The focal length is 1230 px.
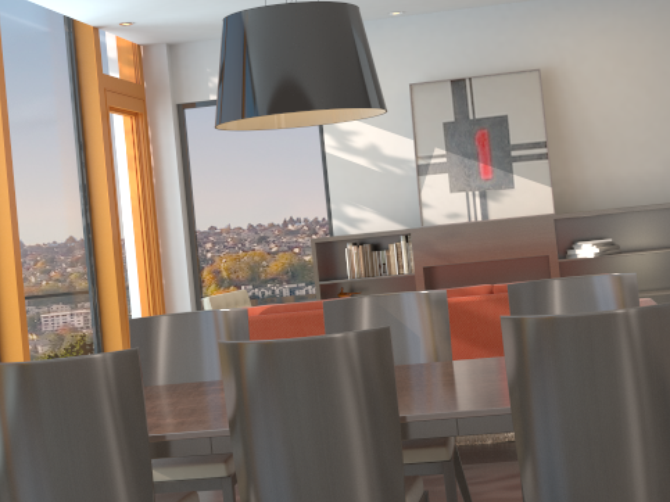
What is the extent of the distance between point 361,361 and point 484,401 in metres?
0.45

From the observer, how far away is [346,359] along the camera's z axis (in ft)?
10.5

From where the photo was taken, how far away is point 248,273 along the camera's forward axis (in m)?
11.8

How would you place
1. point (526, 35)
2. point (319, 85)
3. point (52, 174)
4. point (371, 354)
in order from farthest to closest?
point (526, 35), point (52, 174), point (319, 85), point (371, 354)

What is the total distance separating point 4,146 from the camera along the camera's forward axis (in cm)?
853

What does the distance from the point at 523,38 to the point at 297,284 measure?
3147 mm

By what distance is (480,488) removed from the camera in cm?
561

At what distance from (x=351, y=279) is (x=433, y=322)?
6.25 m

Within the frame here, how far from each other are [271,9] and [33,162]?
239 inches

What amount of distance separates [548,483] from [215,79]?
8.99m

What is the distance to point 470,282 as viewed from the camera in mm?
10728

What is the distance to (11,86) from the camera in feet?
30.1

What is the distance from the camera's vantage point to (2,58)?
8.60 meters

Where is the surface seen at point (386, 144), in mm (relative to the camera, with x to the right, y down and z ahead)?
(482, -996, 11486)

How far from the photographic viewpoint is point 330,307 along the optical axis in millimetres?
4694

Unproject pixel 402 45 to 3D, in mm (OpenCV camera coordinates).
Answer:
(637, -1930, 11423)

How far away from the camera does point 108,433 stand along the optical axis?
11.0 feet

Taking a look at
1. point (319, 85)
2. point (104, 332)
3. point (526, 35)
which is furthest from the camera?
point (526, 35)

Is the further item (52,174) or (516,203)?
(516,203)

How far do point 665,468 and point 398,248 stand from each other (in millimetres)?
7749

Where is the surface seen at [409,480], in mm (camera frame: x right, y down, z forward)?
(221, 673, 3653)

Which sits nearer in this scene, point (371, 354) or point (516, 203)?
point (371, 354)

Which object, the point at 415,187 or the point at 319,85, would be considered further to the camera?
the point at 415,187
